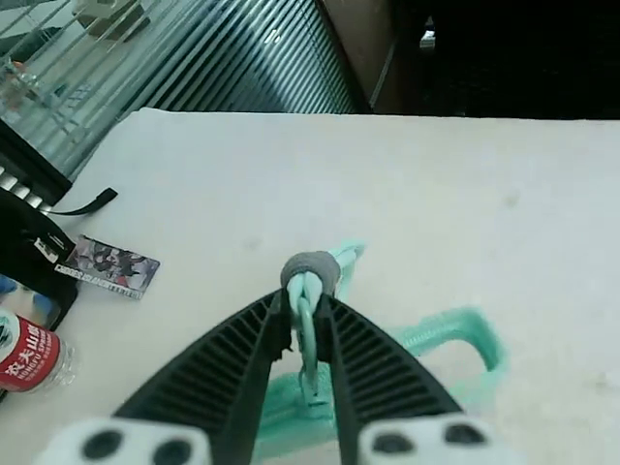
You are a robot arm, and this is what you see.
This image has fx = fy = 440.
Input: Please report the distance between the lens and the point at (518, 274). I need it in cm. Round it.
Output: The camera is 37 cm from the point at (518, 274).
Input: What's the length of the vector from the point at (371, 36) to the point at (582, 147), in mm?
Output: It's about 907 mm.
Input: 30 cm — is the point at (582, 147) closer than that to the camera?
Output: No.
